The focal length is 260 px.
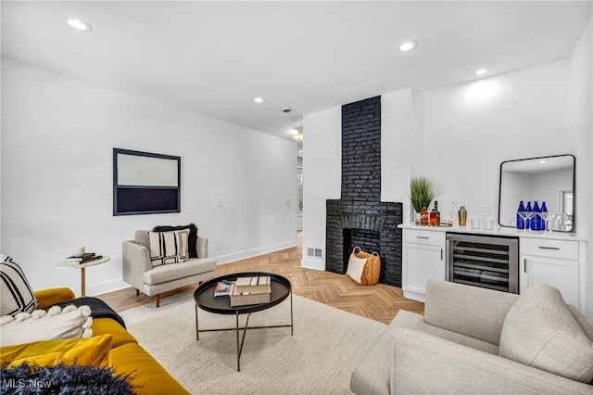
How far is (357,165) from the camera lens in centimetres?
392

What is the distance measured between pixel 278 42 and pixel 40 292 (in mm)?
2679

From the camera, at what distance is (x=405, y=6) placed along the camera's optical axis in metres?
1.91

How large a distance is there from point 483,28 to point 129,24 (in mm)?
2931

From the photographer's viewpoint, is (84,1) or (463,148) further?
(463,148)

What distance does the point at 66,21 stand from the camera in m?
2.08

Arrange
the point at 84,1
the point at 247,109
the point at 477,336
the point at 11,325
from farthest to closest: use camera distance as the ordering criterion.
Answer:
the point at 247,109
the point at 84,1
the point at 477,336
the point at 11,325

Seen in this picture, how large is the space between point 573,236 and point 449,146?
5.17 feet

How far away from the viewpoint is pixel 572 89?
2549 millimetres

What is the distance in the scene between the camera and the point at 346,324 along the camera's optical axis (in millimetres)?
2453

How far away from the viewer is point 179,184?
4.08 m

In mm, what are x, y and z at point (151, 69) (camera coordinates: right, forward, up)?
(-1602, 2850, 1417)

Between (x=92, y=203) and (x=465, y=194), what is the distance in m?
4.65

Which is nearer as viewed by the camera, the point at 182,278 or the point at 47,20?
the point at 47,20

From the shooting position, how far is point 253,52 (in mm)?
2516

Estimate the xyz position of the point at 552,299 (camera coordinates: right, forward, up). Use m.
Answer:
(1.12, 1.13, -0.44)

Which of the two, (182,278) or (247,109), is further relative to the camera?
(247,109)

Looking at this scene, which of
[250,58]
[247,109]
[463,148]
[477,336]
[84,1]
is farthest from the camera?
[247,109]

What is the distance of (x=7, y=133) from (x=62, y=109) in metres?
0.56

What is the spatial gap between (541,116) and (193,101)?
4322 millimetres

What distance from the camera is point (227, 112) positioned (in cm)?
432

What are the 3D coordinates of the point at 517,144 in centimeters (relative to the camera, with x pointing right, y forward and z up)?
(249, 291, 60)

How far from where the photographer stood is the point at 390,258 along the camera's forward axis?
356 centimetres
